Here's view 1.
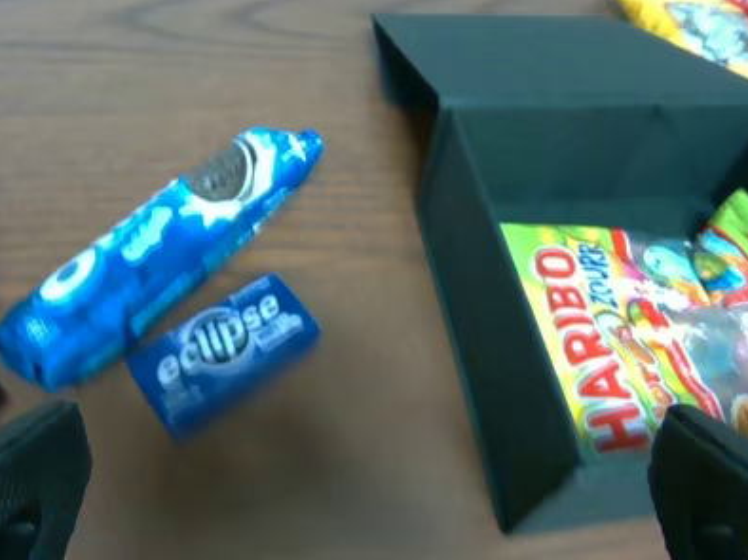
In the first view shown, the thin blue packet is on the left.
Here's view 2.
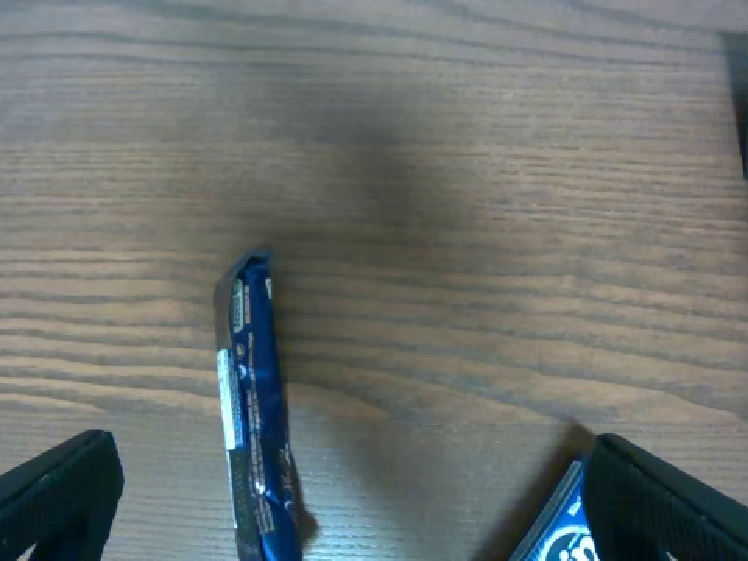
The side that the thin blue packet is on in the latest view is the left.
